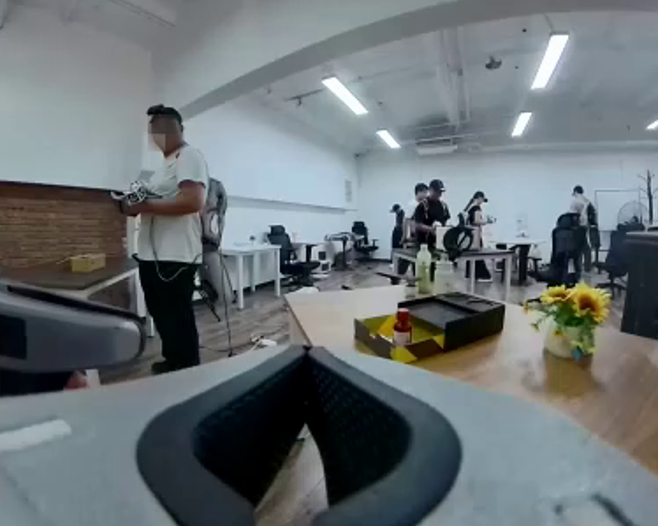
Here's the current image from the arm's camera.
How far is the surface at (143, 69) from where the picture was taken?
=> 2.116 m
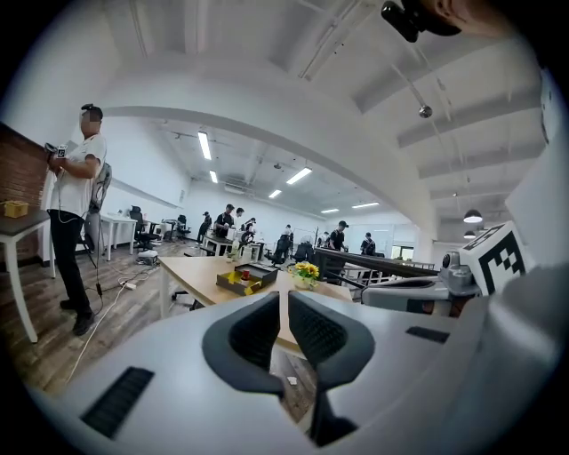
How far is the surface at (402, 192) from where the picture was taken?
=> 2.465 m
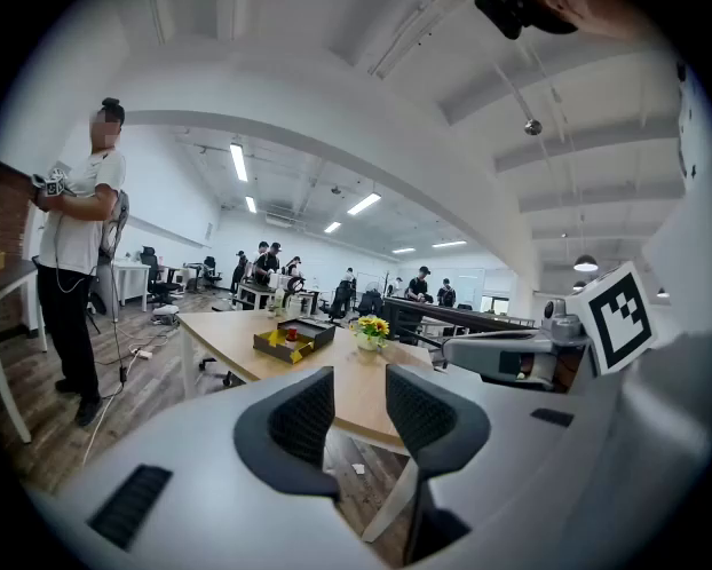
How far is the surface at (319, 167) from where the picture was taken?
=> 3.344 m
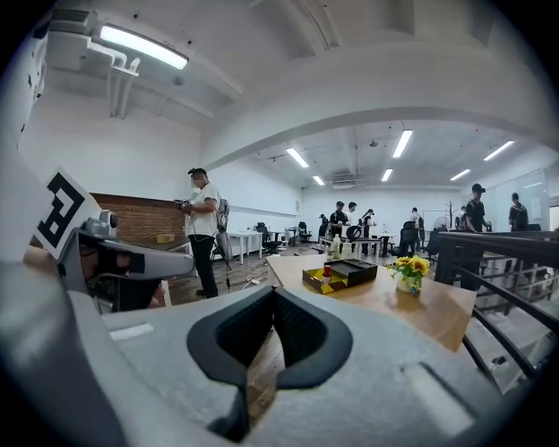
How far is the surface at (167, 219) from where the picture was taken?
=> 2.256 m
